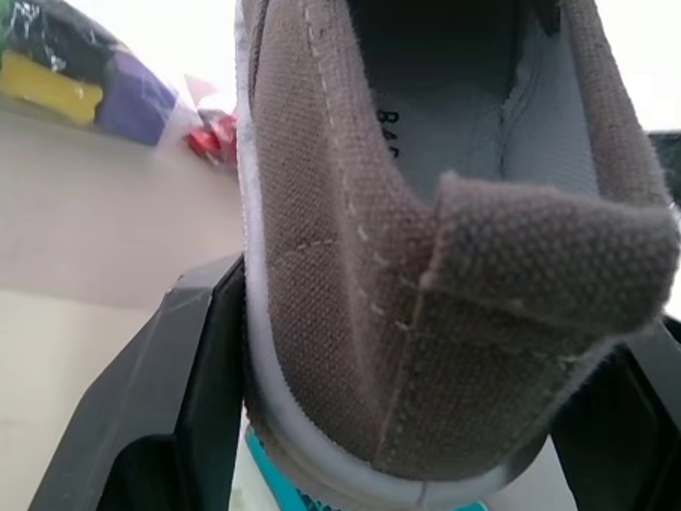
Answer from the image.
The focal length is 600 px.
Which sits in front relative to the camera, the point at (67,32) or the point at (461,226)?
the point at (461,226)

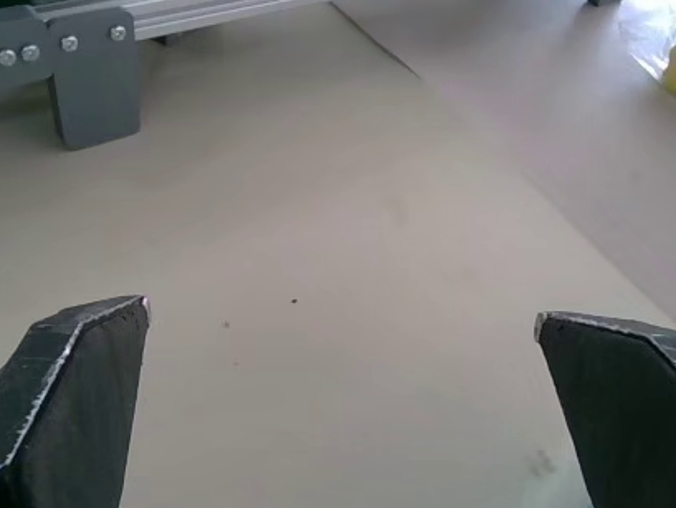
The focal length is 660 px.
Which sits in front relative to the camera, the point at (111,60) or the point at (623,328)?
the point at (623,328)

